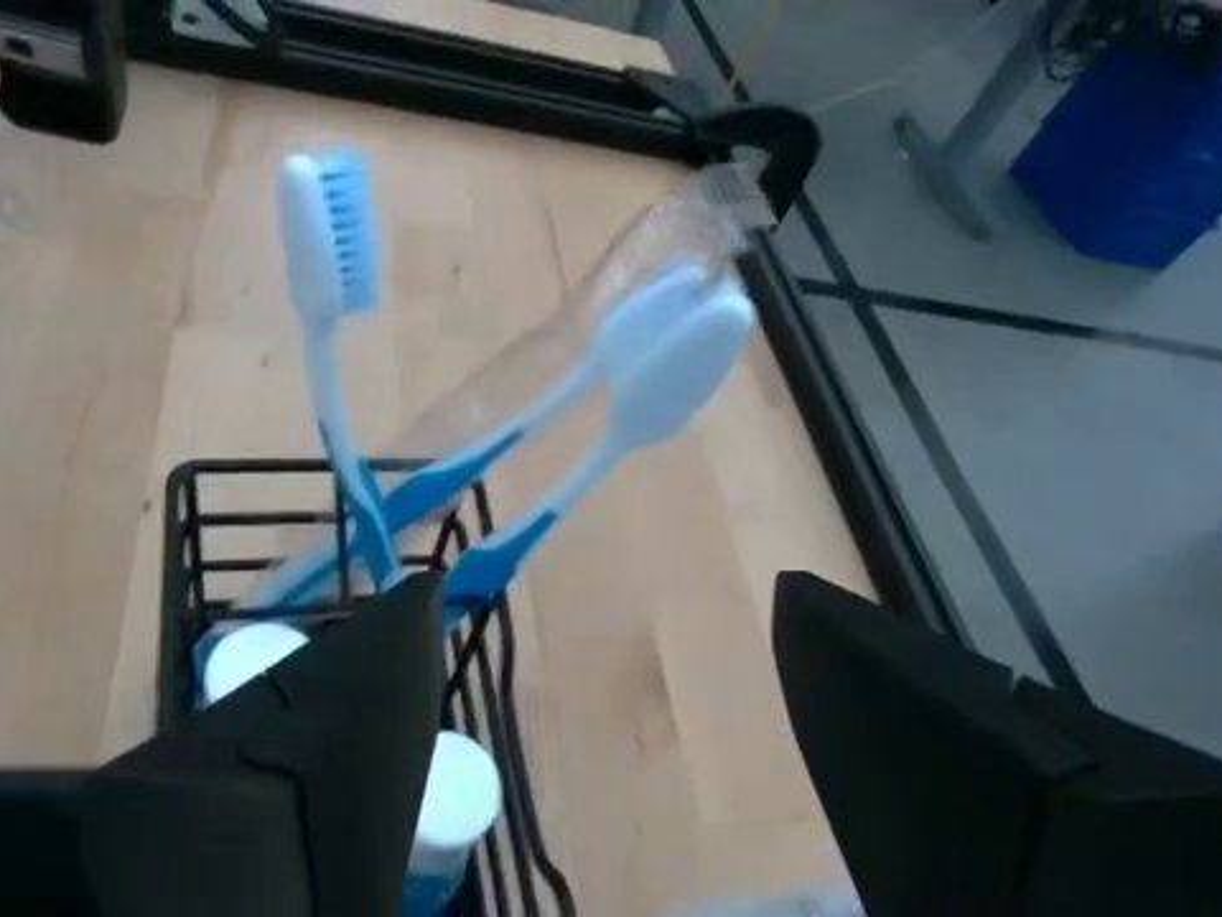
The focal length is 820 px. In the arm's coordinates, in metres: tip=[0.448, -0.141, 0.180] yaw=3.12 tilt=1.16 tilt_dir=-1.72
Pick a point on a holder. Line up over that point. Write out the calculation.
Holder: at (515, 874)
Going straight down, the gripper lands at: (491, 799)
Offset right in the picture: about 0.030 m
Offset up in the picture: about 0.019 m, after correcting for the viewing angle (in raw pixels, the point is below the landing spot)
Picture right, in the arm's axes = (cos(yaw), sin(yaw)) = (cos(3.12), sin(3.12)) = (-1.000, 0.022)
Picture up, in the arm's axes = (-sin(yaw), cos(yaw)) = (-0.022, -1.000)
Move = offset right * picture right + offset up * picture up = 0.030 * (-1.000, 0.022) + 0.019 * (-0.022, -1.000) = (-0.030, -0.018) m
New position = tip + move = (0.448, -0.141) + (-0.030, -0.018) = (0.418, -0.159) m
Distance to move = sqrt((-0.030)^2 + (-0.018)^2) = 0.035 m
Already lined up (within 0.02 m)? 0.035 >= 0.02, so no
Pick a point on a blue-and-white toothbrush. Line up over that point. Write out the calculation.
Blue-and-white toothbrush: at (329, 207)
Going straight down, the gripper lands at: (491, 799)
Offset right in the picture: about -0.048 m
Offset up in the picture: about 0.065 m
Picture right, in the arm's axes = (cos(yaw), sin(yaw)) = (cos(3.12), sin(3.12)) = (-1.000, 0.022)
Picture up, in the arm's axes = (-sin(yaw), cos(yaw)) = (-0.022, -1.000)
Move = offset right * picture right + offset up * picture up = -0.048 * (-1.000, 0.022) + 0.065 * (-0.022, -1.000) = (0.047, -0.066) m
New position = tip + move = (0.448, -0.141) + (0.047, -0.066) = (0.495, -0.207) m
Distance to move = sqrt(0.047^2 + (-0.066)^2) = 0.081 m
Already lined up (within 0.02 m)? 0.081 >= 0.02, so no
